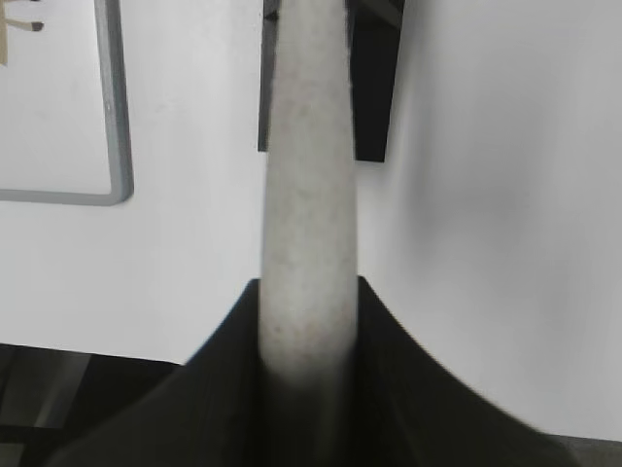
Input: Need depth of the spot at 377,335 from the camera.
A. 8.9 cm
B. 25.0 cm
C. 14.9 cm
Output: A
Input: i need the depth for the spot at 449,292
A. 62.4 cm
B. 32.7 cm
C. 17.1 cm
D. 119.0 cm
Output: B
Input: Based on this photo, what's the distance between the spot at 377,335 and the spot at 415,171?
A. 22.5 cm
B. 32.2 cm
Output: A
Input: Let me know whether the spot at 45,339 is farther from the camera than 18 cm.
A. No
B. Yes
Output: B
